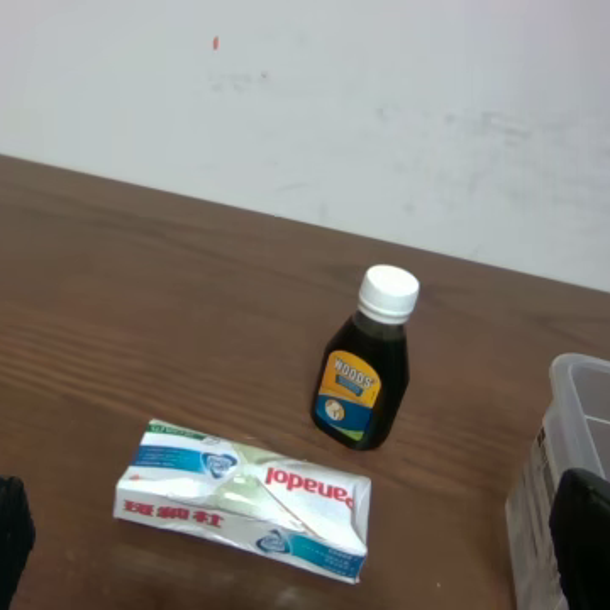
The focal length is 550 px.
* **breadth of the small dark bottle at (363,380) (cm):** 4.6
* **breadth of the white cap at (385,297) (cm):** 2.9
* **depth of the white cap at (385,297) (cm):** 29.0
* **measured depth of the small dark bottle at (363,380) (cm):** 31.4
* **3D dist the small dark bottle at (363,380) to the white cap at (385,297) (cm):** 5.3
